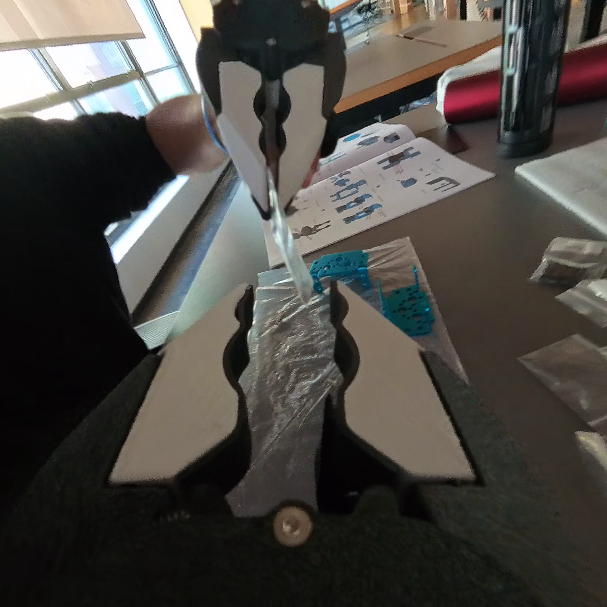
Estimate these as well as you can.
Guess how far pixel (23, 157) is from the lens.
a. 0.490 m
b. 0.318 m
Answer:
b
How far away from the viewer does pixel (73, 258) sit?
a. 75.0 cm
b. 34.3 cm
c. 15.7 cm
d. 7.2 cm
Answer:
b
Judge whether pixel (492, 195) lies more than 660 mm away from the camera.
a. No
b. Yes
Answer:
a
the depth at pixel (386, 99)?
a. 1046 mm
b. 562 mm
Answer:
a
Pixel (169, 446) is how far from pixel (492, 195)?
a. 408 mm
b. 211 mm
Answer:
a
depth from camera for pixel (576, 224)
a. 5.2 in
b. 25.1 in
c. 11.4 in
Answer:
c
